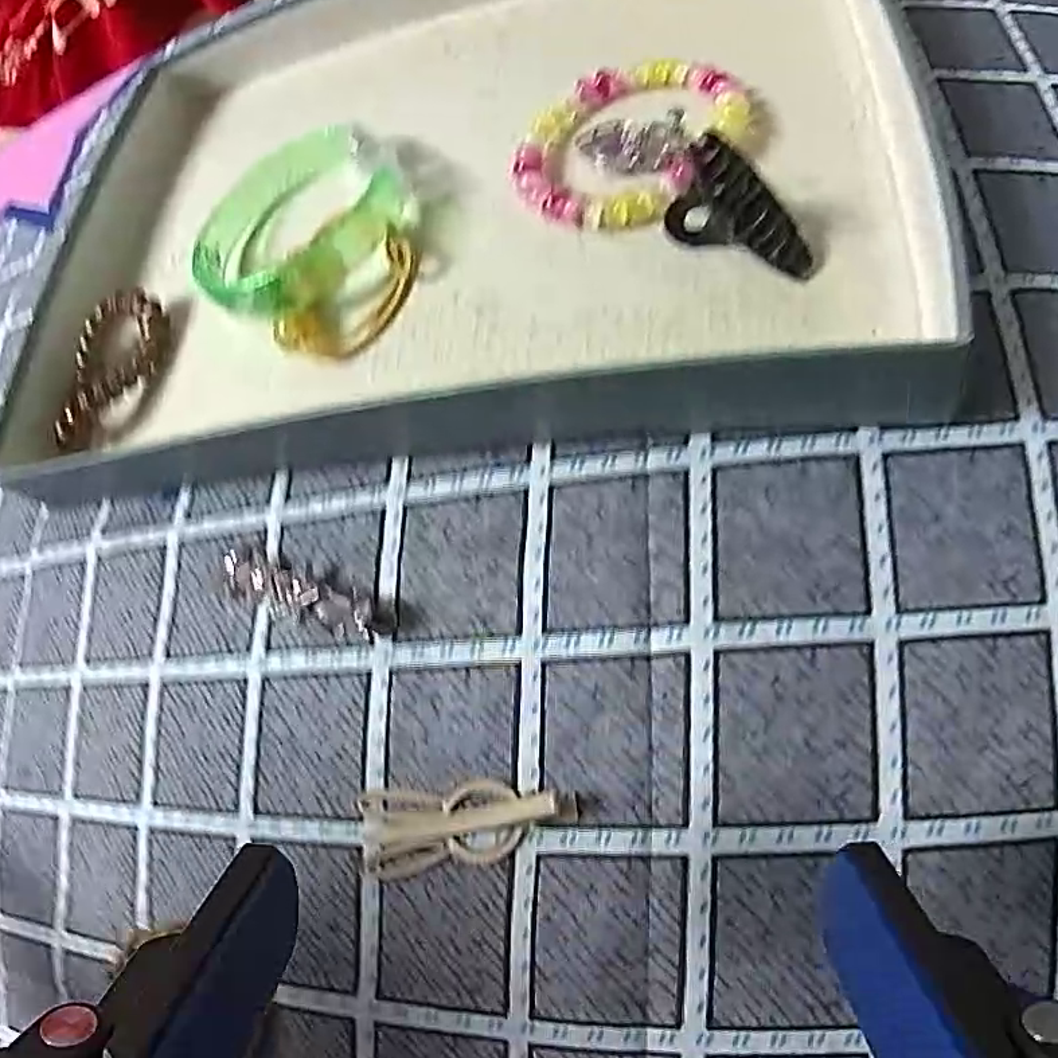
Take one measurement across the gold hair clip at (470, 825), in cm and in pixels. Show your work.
Physical span ≈ 1.8 cm
Edge pixels: (466, 783), (474, 864)
Span in pixels = √((474 - 466)² + (864 - 783)²) = 81 px
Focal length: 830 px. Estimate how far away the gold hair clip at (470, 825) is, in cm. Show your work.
Distance = focal length · physical span / span in pixels = 830 · 1.8 / 81 = 18.4 cm
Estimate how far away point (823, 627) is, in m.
0.165
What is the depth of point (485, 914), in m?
0.175
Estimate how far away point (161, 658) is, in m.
0.221
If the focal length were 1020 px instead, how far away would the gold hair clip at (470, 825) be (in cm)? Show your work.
Distance = focal length · physical span / span in pixels = 1020 · 1.8 / 81 = 22.7 cm
